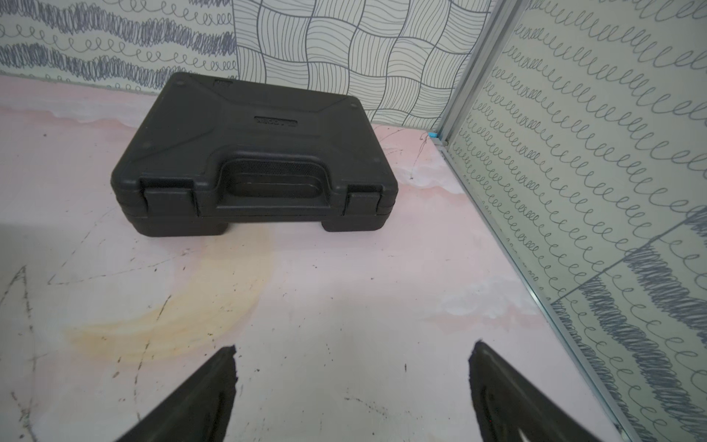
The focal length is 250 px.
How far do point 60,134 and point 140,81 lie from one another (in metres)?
0.149

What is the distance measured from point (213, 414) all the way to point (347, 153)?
222 mm

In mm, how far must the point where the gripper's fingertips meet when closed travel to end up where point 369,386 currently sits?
113

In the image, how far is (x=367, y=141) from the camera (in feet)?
0.926

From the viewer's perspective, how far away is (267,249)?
24.2 cm

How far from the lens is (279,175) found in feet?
0.818

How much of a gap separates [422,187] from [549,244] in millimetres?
181

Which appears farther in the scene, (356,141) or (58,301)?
(356,141)

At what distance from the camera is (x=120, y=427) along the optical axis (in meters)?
0.142

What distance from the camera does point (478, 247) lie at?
31.2 cm

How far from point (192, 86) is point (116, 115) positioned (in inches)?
5.37

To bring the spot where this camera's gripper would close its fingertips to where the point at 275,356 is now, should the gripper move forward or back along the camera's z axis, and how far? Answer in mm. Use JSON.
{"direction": "forward", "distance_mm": 89}

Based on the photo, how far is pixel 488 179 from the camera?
424mm

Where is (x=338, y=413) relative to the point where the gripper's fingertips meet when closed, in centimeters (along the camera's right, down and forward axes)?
(-0.9, 7.5, 7.5)

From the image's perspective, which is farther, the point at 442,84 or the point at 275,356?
the point at 442,84

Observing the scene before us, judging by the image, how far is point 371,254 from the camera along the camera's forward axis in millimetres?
267

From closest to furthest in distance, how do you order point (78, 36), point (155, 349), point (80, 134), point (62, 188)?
point (155, 349)
point (62, 188)
point (80, 134)
point (78, 36)

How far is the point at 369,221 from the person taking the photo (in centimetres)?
26.7

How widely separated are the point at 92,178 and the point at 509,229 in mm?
533

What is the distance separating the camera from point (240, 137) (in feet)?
0.774

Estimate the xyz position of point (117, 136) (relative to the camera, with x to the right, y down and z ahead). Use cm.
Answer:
(-27.8, -9.0, 29.6)

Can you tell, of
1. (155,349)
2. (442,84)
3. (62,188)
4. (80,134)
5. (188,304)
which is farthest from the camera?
(442,84)

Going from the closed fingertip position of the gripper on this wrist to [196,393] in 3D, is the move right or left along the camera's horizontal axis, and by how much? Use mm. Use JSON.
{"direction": "left", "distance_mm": 45}

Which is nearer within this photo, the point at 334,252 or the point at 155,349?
the point at 155,349

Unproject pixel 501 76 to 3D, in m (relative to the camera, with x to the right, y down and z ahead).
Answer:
(0.243, -0.210, 0.395)

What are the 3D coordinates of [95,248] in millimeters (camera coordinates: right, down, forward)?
(-208, 23, 203)

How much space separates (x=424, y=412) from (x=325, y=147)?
23.1 cm
